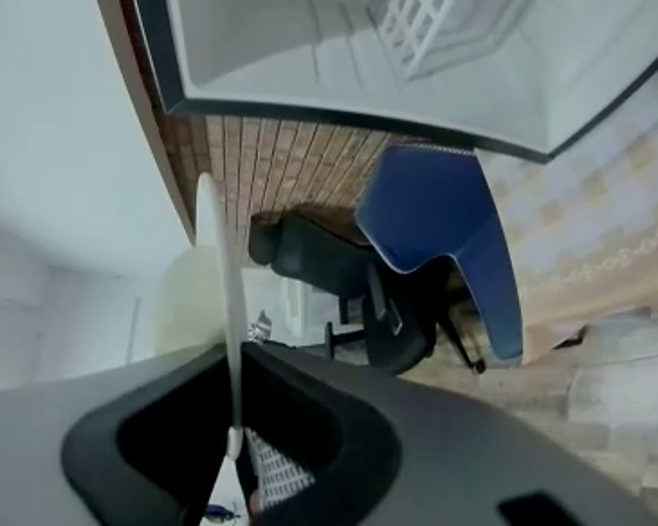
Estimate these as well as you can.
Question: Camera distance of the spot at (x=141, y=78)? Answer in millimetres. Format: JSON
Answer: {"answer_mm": 465}

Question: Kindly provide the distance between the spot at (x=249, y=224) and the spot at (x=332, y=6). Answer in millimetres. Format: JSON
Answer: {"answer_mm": 1342}

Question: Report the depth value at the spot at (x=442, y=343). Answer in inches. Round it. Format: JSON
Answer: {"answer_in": 63}

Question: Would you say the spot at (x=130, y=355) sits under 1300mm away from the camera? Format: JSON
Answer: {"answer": false}

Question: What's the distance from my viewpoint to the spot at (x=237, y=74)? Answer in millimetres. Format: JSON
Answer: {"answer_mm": 178}

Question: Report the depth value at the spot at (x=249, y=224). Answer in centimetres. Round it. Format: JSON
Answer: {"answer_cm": 149}

